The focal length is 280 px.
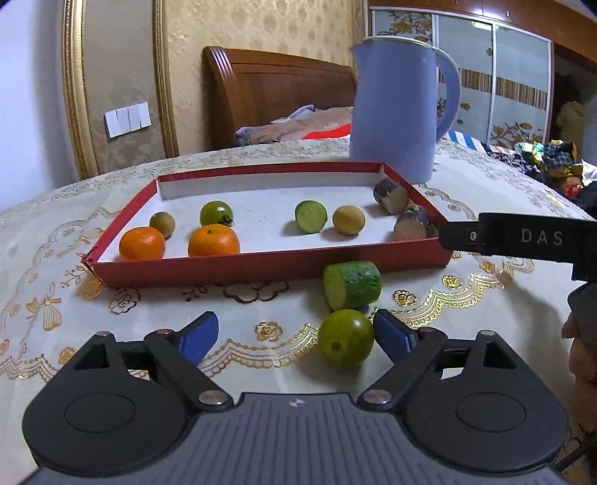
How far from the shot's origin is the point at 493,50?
195.9 cm

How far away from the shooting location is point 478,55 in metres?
2.109

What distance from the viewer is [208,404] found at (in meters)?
0.056

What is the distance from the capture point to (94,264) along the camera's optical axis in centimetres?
18.4

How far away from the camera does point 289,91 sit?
142.5cm

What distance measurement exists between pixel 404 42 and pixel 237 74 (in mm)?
1008

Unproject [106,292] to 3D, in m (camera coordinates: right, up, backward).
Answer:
(-0.168, -0.039, -0.205)

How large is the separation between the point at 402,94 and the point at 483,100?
3281mm

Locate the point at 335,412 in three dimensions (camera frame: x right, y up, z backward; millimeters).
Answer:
(9, -37, -55)

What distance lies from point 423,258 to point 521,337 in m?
0.110

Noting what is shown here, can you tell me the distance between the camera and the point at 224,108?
1.063 m

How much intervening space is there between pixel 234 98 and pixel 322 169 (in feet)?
3.080

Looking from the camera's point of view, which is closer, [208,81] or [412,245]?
[412,245]

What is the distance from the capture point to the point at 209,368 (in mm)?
154

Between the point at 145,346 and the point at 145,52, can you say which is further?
the point at 145,52

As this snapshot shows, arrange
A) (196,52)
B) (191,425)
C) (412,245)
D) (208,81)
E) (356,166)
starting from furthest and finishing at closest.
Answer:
1. (208,81)
2. (196,52)
3. (356,166)
4. (412,245)
5. (191,425)

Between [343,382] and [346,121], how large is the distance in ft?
5.033

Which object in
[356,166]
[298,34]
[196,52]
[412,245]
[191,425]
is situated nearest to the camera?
[191,425]

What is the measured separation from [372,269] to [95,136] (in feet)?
2.998

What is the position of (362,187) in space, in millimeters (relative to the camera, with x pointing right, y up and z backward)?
(91, 85, -373)

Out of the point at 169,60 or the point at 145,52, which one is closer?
the point at 145,52

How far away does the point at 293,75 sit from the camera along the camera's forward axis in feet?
4.721

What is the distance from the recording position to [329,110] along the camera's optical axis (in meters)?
1.609
